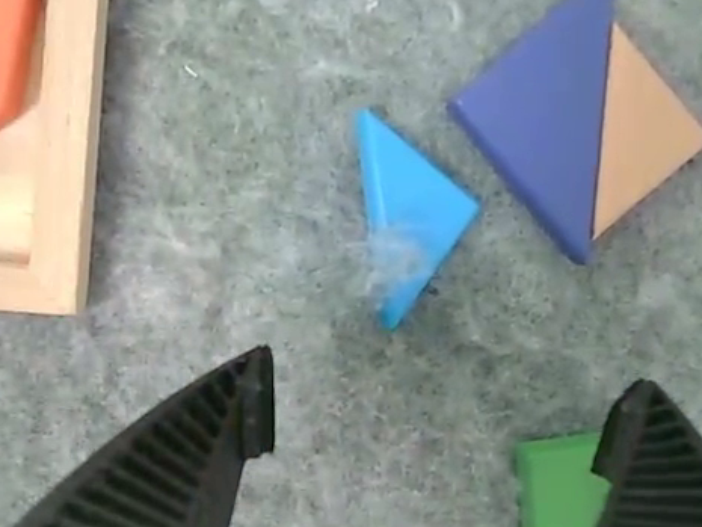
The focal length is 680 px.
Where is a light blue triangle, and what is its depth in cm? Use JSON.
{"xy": [411, 215], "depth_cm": 14.6}
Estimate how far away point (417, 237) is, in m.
0.146
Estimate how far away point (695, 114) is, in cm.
15.9
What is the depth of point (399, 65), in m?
0.153
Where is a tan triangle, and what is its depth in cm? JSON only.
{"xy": [639, 132], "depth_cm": 15.0}
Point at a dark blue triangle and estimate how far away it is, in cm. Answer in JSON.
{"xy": [548, 126], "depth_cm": 14.9}
